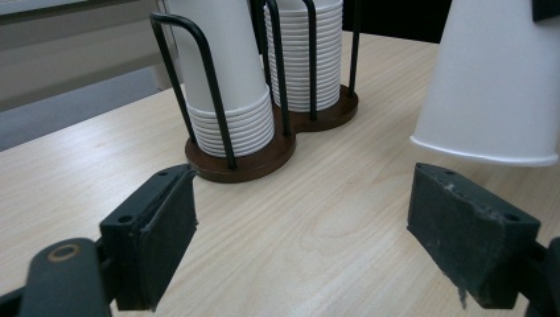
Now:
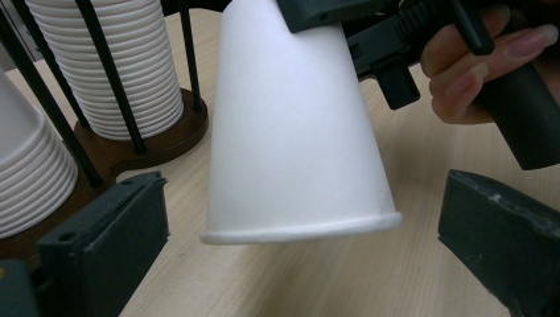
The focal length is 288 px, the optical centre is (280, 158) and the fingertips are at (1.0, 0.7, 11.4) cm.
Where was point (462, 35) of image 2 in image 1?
out of view
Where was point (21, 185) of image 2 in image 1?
[250, 126]
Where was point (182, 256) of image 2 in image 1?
[351, 184]
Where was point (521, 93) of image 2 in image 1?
out of view
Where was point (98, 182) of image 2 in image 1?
[288, 134]
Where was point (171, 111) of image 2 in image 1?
[334, 93]
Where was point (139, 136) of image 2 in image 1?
[315, 108]
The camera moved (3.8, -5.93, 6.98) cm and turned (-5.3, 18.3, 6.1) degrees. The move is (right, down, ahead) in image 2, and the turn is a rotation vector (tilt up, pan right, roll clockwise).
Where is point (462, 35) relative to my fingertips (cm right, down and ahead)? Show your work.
Same point in image 1: out of view, so can't triangulate
Depth ≈ 9.8 cm
Right of the camera = (x − centre x) × depth ÷ focal length = (462 − 280) × 9.8 ÷ 288 = 6.2 cm
Down from the camera = (y − centre y) × depth ÷ focal length = (35 − 158) × 9.8 ÷ 288 = -4.2 cm
From the fingertips = (right, down, depth) − fingertips = (6.2, -4.2, 9.8) − (1.0, 0.7, 11.4) = (5.2, -4.9, -1.6) cm
If I closed now, would that point be between the fingertips? no
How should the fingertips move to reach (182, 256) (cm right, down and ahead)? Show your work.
Same point in image 1: (351, 184)
Lens distortion: small
Without the rotation = (351, 184) rotated by (5.3, -18.3, -6.1) degrees = (258, 154)
Parallax in y = 154 − 256 = -102 px
Pixels from centre = 154 − 158 = -4 px
Depth = (focal length × move down − pixels from centre × move ahead) ÷ parallax = (288 × (-5.93) − (-4) × 6.98) ÷ (-102) = (-1707.84 − (-27.92)) ÷ (-102) = -1679.92 ÷ (-102) = 16.5 cm
Right of the camera = (x − centre x) × depth ÷ focal length = (182 − 280) × 16.5 ÷ 288 = -5.6 cm
Down from the camera = (y − centre y) × depth ÷ focal length = (256 − 158) × 16.5 ÷ 288 = 5.6 cm
From the fingertips = (right, down, depth) − fingertips = (-5.6, 5.6, 16.5) − (1.0, 0.7, 11.4) = (-6.6, 4.9, 5.1) cm
If I closed now, would that point be between the fingertips? no
